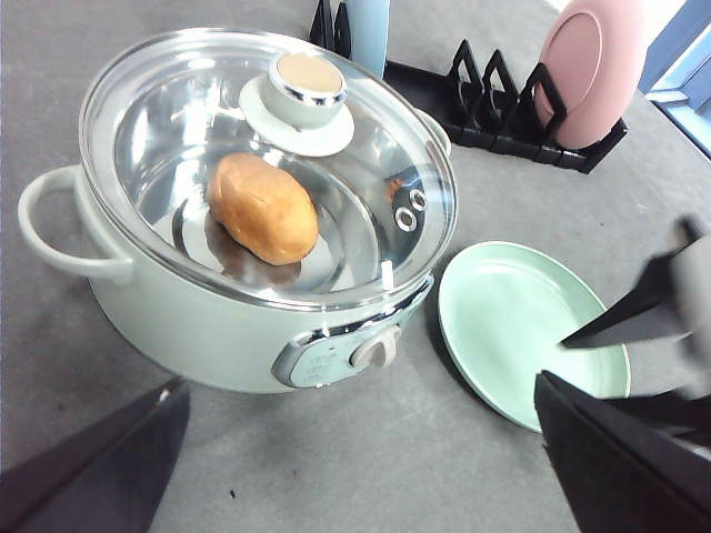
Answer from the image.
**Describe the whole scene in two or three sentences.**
A pale electric pot with a clear lid stands on a grey surface, with a brown, potato-like item inside it. A light green plate lies beside it, and a black rack holding a pink item stands behind. Dark gripper parts reach in from the lower edges and the right side of the view.

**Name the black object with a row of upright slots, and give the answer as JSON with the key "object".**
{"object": "dish rack"}

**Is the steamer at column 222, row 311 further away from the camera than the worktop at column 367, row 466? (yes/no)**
no

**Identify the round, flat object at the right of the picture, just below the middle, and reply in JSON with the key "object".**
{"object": "plate"}

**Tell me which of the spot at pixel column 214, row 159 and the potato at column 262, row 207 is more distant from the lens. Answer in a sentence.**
The spot at pixel column 214, row 159 sits farther back.

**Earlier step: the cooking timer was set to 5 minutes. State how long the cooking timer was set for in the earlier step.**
The cooking timer was set for 5 minutes.

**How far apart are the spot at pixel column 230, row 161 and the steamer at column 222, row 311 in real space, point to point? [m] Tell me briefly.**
Straight line: 0.144 m.

